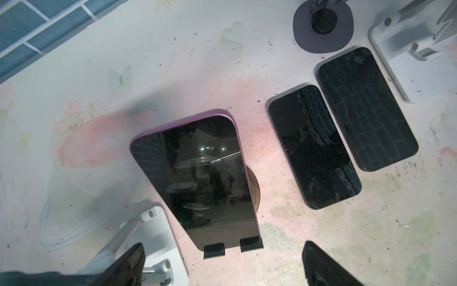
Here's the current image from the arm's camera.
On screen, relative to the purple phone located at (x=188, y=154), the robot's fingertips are lower.
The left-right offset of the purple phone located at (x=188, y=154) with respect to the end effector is 2.2 cm left.
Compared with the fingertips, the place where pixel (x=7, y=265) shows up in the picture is lower.
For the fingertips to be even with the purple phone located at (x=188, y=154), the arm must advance 2.7 cm.
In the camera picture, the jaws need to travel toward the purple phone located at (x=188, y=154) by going up.
